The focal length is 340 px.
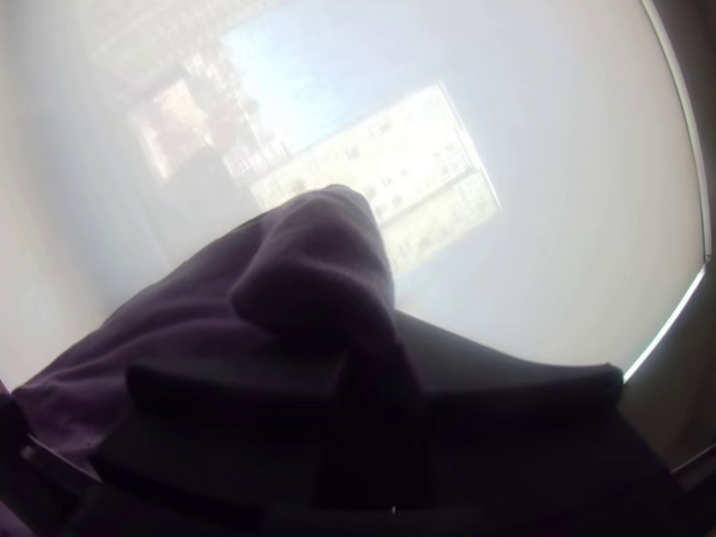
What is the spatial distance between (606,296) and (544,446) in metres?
0.68

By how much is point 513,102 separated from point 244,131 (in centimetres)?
36.2

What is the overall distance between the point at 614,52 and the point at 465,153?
17.42 inches

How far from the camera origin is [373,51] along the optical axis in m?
0.35

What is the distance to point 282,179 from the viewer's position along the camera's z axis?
1.192ft

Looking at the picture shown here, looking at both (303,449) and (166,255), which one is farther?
(166,255)

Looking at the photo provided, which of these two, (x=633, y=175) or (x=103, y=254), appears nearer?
(x=103, y=254)

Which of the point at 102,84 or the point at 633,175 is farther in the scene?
the point at 633,175

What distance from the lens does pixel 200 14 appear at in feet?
0.94

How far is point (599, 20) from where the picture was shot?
39.7 cm

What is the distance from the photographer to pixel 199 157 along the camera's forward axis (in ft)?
1.09

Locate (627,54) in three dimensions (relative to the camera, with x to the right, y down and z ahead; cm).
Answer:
(55.2, -42.0, 42.6)

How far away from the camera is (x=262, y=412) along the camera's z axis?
4.0 cm

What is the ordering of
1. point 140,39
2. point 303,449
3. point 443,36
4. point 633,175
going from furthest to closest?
point 633,175, point 443,36, point 140,39, point 303,449

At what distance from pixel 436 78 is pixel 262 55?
0.22m

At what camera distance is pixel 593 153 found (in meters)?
0.45

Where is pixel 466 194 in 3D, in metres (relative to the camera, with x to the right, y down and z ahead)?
(0.141, -0.094, 0.420)

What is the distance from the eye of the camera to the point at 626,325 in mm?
575

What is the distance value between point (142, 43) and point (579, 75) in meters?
0.65

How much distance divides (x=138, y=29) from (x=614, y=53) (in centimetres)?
79.6

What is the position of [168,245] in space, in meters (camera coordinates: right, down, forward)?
(-0.215, -0.021, 0.344)

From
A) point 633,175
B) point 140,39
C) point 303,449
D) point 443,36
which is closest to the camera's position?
point 303,449

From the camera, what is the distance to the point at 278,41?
0.32m
